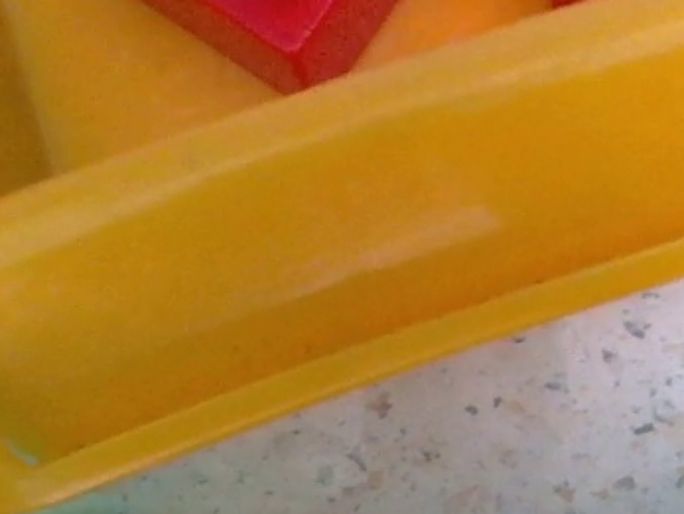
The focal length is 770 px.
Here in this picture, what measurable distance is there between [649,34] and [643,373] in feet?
0.189

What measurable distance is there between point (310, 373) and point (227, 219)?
0.056ft

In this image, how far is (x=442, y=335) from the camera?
6.0 cm

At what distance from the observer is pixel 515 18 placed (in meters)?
0.094

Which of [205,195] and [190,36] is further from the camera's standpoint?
[190,36]

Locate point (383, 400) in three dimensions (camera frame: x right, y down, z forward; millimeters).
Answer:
(5, 18, 95)

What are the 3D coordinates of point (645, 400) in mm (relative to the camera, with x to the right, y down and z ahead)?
(37, 18, 91)

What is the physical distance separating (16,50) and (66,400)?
6.1 centimetres

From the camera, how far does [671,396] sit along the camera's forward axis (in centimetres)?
9.1

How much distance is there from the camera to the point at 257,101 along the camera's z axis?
0.097 meters

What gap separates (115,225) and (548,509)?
0.223 feet

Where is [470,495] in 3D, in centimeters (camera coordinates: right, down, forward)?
(1.6, 2.9, 9.3)

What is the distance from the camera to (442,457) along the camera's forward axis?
94 mm

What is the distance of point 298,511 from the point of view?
3.76 inches

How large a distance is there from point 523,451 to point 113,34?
0.239 ft

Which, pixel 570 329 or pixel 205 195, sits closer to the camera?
pixel 205 195

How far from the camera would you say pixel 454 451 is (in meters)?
0.094

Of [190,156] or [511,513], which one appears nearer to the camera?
[190,156]

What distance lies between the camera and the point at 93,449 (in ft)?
0.201

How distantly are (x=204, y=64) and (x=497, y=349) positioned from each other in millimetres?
51

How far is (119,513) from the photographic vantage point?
98mm
